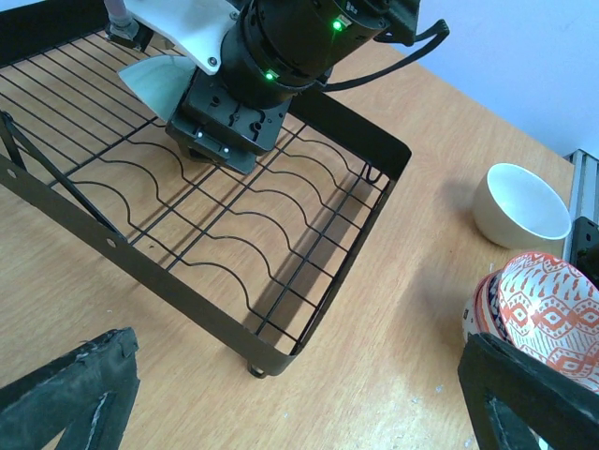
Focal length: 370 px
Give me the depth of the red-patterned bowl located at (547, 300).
Somewhere near 35.1cm.
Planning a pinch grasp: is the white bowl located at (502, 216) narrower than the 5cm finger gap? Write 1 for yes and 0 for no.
0
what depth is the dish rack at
That's 35.3cm.
